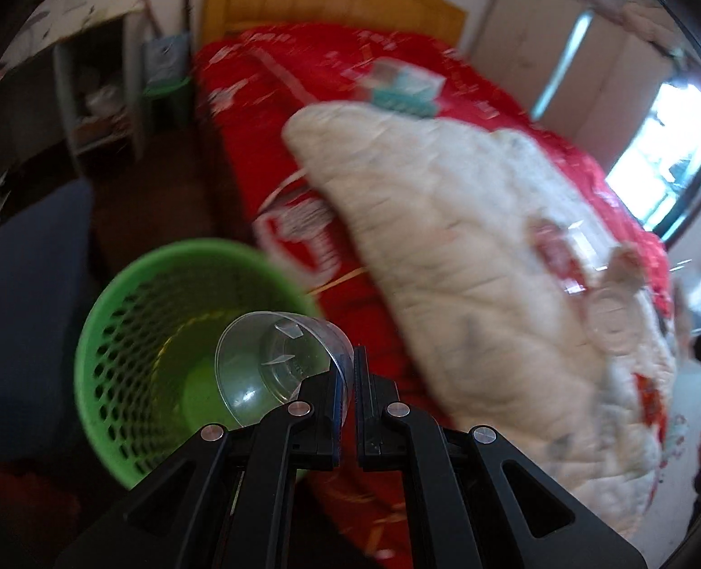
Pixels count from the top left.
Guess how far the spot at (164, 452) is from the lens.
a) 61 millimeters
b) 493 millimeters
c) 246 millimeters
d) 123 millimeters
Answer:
c) 246 millimeters
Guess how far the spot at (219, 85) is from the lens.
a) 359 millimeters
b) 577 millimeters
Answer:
b) 577 millimeters
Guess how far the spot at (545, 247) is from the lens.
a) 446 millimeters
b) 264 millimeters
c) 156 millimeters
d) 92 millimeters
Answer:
b) 264 millimeters
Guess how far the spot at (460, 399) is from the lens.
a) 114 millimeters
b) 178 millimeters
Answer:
b) 178 millimeters
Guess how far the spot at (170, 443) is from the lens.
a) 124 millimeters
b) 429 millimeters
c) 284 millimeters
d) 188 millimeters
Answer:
c) 284 millimeters
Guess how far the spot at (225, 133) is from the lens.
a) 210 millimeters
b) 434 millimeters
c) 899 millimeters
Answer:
b) 434 millimeters
